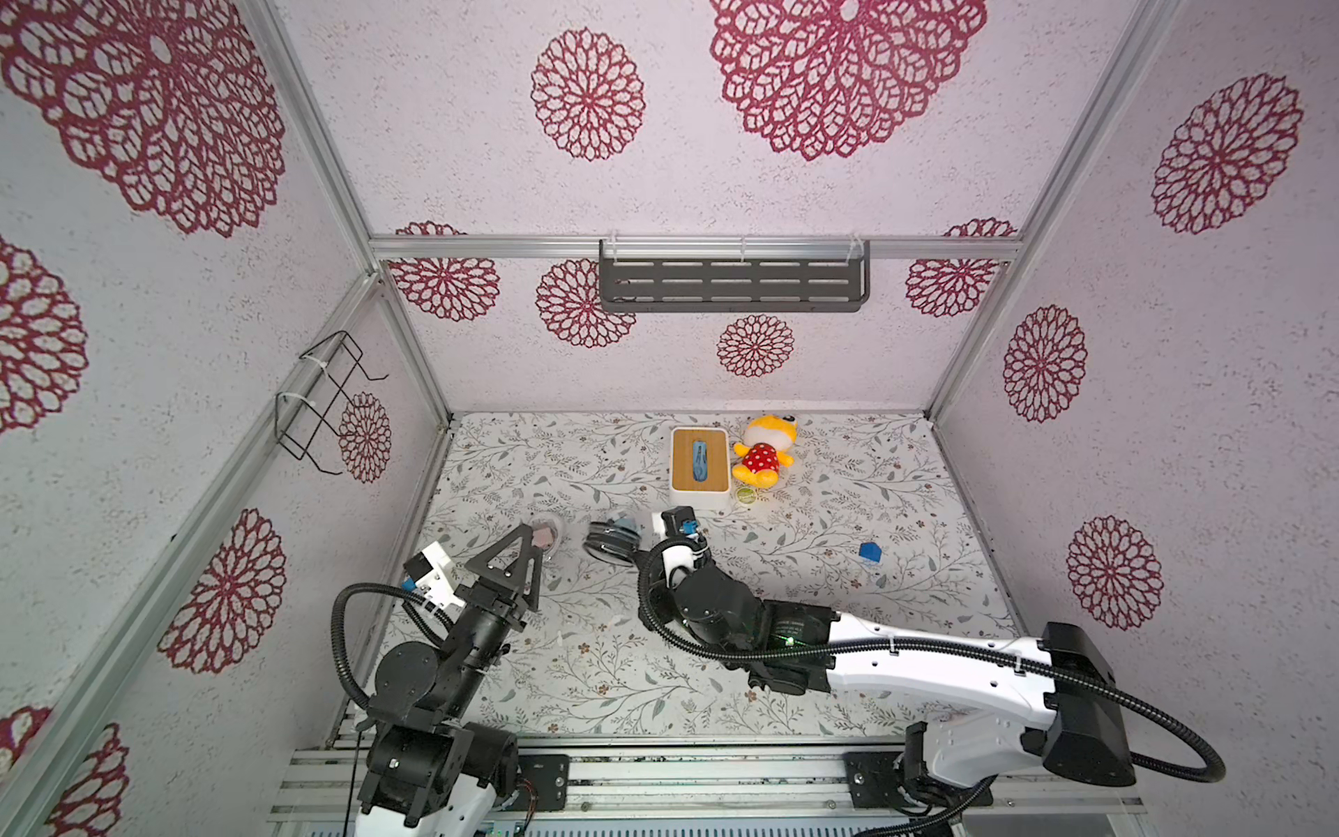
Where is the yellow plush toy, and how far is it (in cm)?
(763, 452), 108.4 cm
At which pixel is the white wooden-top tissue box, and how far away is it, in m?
(701, 456), 1.111 m
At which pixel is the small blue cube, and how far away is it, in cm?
(870, 549), 100.4 cm
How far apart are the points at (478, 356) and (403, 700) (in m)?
0.85
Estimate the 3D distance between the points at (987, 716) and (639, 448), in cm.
80.4
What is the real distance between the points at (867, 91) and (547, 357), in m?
0.75
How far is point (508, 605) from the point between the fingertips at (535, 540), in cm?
10.4
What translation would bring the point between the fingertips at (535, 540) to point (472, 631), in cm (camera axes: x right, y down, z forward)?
-4.9, 8.6, -7.8
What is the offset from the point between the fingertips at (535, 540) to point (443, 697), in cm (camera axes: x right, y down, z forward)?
-5.5, 13.1, -13.8
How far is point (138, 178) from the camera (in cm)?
54.9
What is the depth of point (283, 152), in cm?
75.6
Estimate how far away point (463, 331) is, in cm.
110.1
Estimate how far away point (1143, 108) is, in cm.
74.1
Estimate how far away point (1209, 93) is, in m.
0.65
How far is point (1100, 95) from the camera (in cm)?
76.8
